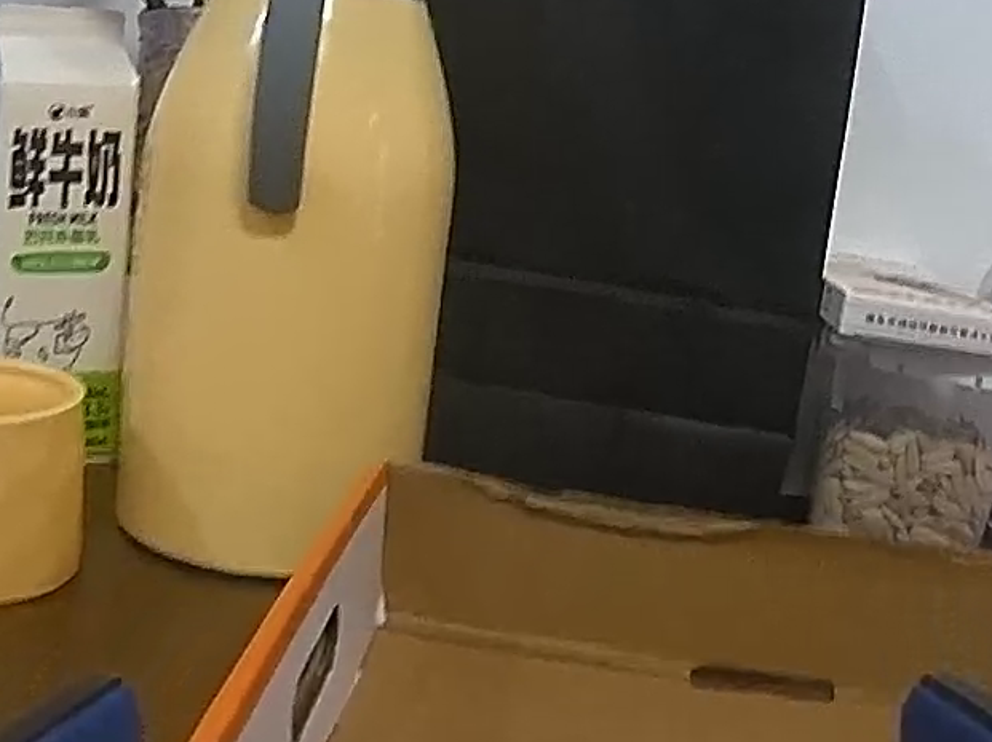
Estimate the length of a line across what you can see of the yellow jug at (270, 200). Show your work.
Physical size ~ 13.1 cm
Edge pixels: (141, 189), (448, 217)
Size in the image = sqrt((448 - 141)**2 + (217 - 189)**2) = 308 px
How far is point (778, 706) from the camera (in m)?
0.447
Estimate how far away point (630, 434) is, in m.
0.621
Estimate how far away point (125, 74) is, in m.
0.558
